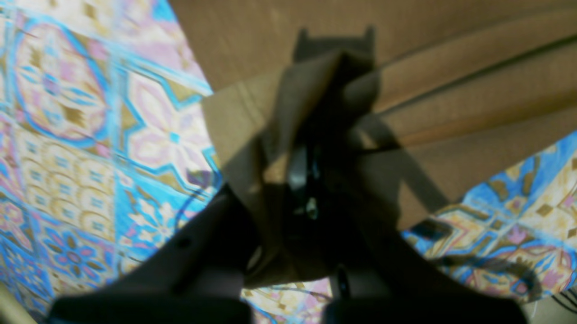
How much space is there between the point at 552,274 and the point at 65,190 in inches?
15.16

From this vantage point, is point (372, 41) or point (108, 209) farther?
point (108, 209)

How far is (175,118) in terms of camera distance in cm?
15.9

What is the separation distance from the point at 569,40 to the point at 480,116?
0.038 m

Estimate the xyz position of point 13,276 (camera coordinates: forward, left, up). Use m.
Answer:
(0.308, 0.363, -0.146)

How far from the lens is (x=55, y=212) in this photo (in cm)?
22.6

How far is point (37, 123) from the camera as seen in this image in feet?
0.596

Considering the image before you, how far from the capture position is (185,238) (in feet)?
0.224

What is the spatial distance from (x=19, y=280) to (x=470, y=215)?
508 millimetres

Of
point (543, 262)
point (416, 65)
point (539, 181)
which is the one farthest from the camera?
point (543, 262)

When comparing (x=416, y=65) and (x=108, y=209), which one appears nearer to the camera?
(x=416, y=65)

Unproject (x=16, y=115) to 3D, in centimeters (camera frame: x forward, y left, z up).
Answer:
(18.2, 21.0, 3.7)

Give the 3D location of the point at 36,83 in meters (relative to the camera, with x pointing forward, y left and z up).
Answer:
(0.165, 0.177, 0.056)

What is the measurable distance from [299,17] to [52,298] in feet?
1.447

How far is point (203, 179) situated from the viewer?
6.98 inches

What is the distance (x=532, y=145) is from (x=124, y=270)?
0.331 metres

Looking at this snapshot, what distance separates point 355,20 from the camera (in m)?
0.102

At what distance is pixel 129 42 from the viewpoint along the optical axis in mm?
142

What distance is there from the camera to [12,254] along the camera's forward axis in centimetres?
28.1

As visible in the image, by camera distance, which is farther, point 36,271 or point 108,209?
point 36,271

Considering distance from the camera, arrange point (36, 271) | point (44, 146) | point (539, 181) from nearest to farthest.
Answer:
point (539, 181)
point (44, 146)
point (36, 271)

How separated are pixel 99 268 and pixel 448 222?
12.86 inches

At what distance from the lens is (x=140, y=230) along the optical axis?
0.701 ft
